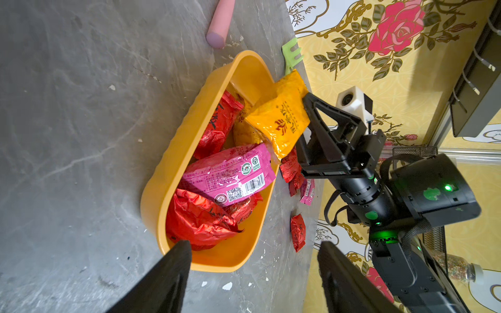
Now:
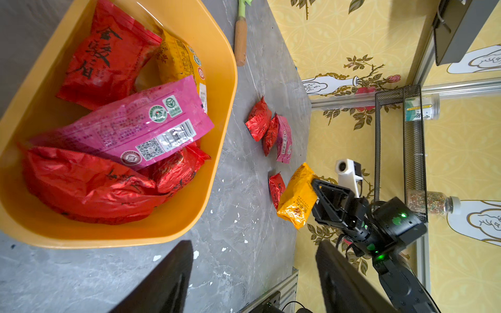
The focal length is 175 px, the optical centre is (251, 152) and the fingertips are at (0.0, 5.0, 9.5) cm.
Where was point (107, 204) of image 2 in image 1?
[205, 235]
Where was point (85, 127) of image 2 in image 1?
[200, 175]
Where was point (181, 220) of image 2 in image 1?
[236, 254]
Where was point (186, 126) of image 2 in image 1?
[260, 177]
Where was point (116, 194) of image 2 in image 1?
[215, 228]
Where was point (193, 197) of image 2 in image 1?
[247, 234]
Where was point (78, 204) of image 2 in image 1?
[189, 233]
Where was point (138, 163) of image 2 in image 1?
[223, 203]
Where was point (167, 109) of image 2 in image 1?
[252, 165]
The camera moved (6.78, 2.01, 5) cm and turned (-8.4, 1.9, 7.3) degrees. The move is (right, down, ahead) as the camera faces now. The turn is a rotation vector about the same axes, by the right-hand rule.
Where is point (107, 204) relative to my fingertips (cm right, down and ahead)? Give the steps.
In image 1: (205, 235)
Lens distortion: small
With the camera's turn undone = (205, 235) rotated by (8.4, -1.9, -7.3) degrees = (210, 211)
Parallax in x = 210 - 107 = 103 px
Pixels from centre = 210 - 251 = -41 px
Depth = (focal length * move right - pixels from centre * move ahead) / parallax = (175 * 6.78 - (-41) * 5) / 103 = (1186.5 - (-205)) / 103 = 1391.5 / 103 = 13.5 cm
Right of the camera ≈ -11.1 cm
Down from the camera ≈ 3.8 cm
Offset = (right, down, depth) - fingertips = (-11.1, 3.8, 13.5) - (0.0, 5.0, 9.5) = (-11.1, -1.2, 4.0) cm
Would the fingertips close on that exact spot? no
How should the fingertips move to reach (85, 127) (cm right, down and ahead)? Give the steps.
In image 1: (200, 175)
Lens distortion: small
With the camera's turn undone = (200, 175) rotated by (8.4, -1.9, -7.3) degrees = (196, 156)
Parallax in x = 196 - 85 = 111 px
Pixels from centre = 196 - 251 = -55 px
Depth = (focal length * move right - pixels from centre * move ahead) / parallax = (175 * 6.78 - (-55) * 5) / 111 = (1186.5 - (-275)) / 111 = 1461.5 / 111 = 13.2 cm
Right of the camera ≈ -12.5 cm
Down from the camera ≈ -1.7 cm
Offset = (right, down, depth) - fingertips = (-12.5, -1.7, 13.2) - (0.0, 5.0, 9.5) = (-12.5, -6.7, 3.7) cm
Would the fingertips close on that exact spot? no
